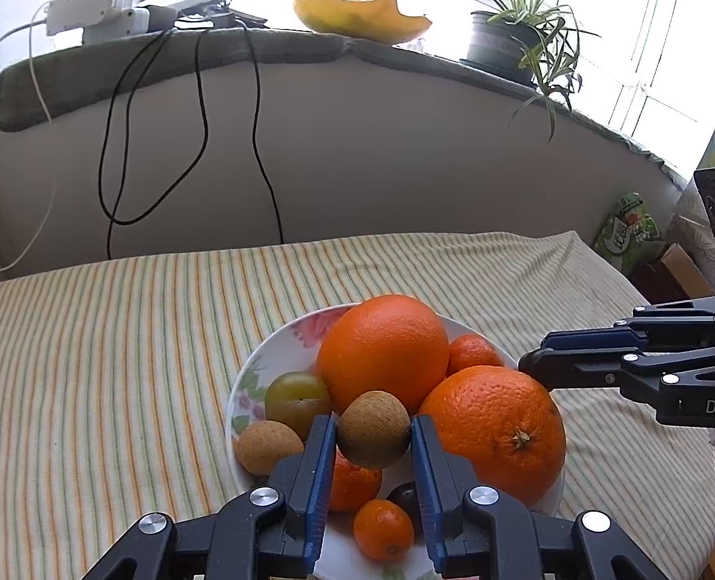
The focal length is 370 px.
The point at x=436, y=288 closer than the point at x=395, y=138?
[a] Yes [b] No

[a]

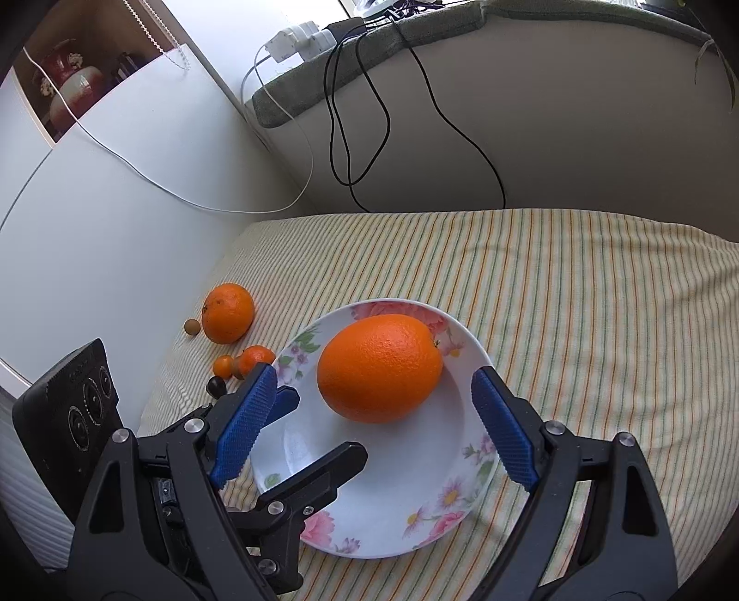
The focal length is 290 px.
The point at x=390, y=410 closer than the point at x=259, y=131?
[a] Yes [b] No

[a]

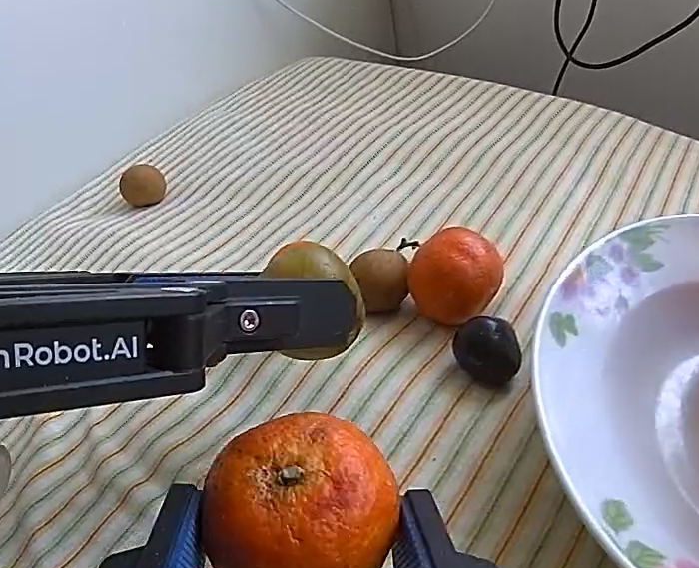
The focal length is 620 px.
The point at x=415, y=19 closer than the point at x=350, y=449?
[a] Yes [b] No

[b]

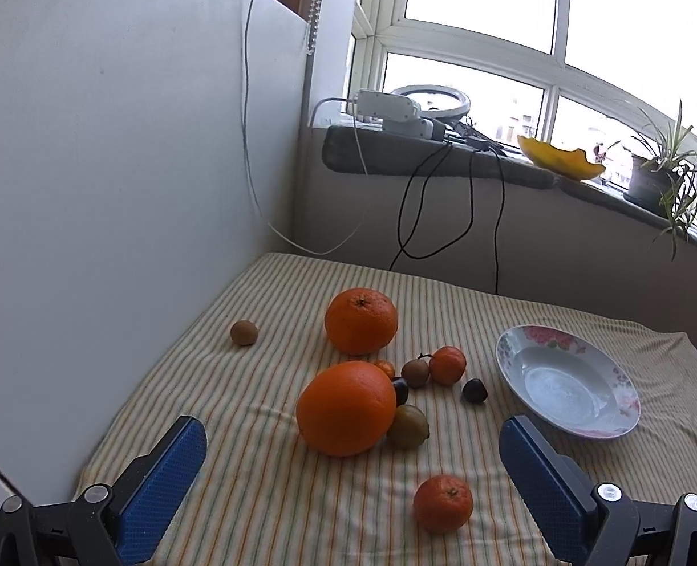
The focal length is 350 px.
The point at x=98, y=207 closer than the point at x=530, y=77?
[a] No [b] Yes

[b]

